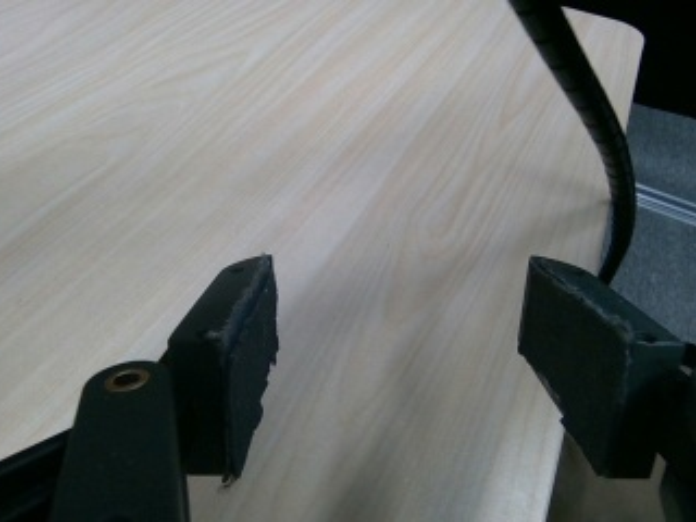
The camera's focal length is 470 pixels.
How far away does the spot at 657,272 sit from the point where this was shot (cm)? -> The depth is 106.2 centimeters.
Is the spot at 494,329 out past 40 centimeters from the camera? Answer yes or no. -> No
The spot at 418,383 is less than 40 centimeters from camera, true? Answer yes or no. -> Yes
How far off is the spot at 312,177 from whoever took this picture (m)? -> 0.234 meters from the camera.
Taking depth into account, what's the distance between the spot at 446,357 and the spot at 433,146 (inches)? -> About 5.0 inches apart.
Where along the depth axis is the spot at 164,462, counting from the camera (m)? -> Close to 0.054 meters.
